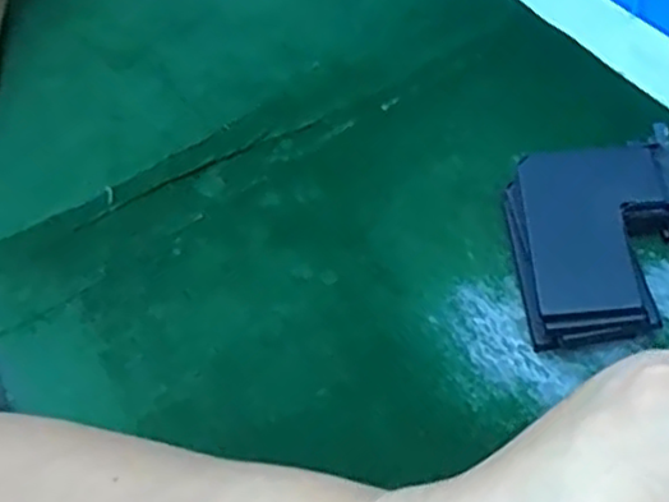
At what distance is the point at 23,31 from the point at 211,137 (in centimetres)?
15.6

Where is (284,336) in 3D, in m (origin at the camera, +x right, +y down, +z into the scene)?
(-0.018, 0.032, 0.330)

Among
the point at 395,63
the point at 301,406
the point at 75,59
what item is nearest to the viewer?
the point at 301,406

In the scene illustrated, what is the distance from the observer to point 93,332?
1.136 feet

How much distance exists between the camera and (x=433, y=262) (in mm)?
340

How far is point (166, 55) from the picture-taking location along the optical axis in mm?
449

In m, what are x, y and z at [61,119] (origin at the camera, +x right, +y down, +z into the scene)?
(-0.130, -0.065, 0.430)

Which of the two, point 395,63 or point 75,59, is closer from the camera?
point 395,63

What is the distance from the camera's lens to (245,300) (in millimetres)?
344

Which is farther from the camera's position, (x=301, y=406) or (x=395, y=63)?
(x=395, y=63)

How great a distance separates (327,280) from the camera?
34.3cm

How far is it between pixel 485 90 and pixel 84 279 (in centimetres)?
19.8

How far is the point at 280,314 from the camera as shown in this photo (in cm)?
33.6

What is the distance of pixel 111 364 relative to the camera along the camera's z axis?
1.102 ft

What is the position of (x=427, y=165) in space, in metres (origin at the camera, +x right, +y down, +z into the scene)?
(0.042, -0.038, 0.373)

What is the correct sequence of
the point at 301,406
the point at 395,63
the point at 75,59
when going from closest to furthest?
the point at 301,406 < the point at 395,63 < the point at 75,59

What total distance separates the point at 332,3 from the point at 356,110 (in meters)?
0.083

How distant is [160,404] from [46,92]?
0.660 ft

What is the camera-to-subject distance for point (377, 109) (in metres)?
0.399

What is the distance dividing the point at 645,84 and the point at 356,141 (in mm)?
140

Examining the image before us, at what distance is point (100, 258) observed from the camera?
1.214 ft

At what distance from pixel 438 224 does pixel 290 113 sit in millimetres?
101
